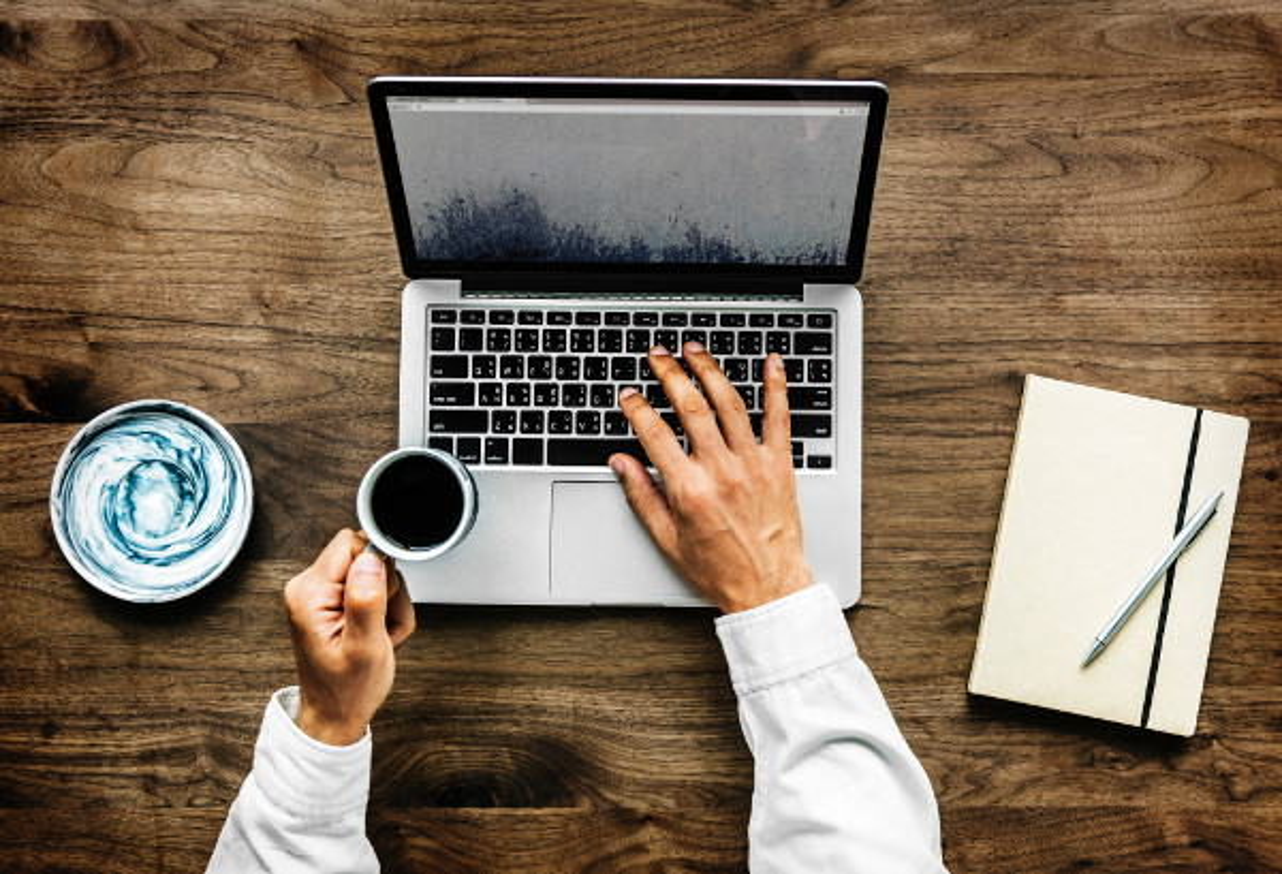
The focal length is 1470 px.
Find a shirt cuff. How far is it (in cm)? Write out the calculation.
Position in the image: (785, 640)
Opposite edges: (727, 659), (845, 618)
Size in pixels = √((845 - 727)² + (659 - 618)²) = 125 px
Actual size ≈ 7.8 cm
Distance = focal length · actual size / size in pixels = 1470 · 7.8 / 125 = 91.7 cm
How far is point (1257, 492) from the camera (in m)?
0.99
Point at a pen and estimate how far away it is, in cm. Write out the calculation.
Position in the image: (1154, 575)
Opposite edges: (1082, 665), (1223, 490)
Size in pixels = √((1223 - 1082)² + (665 - 490)²) = 225 px
Actual size ≈ 14.9 cm
Distance = focal length · actual size / size in pixels = 1470 · 14.9 / 225 = 97.3 cm
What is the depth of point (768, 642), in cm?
92.1
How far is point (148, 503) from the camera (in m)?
0.99
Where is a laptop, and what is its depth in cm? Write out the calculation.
Position in the image: (607, 287)
Opposite edges: (483, 603), (723, 82)
Size in pixels = √((723 - 483)² + (603 - 82)²) = 574 px
Actual size ≈ 37.7 cm
Distance = focal length · actual size / size in pixels = 1470 · 37.7 / 574 = 96.5 cm
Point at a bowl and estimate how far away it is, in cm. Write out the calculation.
Position in the image: (150, 501)
Opposite edges: (69, 563), (231, 439)
Size in pixels = √((231 - 69)² + (563 - 439)²) = 204 px
Actual size ≈ 13.7 cm
Distance = focal length · actual size / size in pixels = 1470 · 13.7 / 204 = 98.7 cm
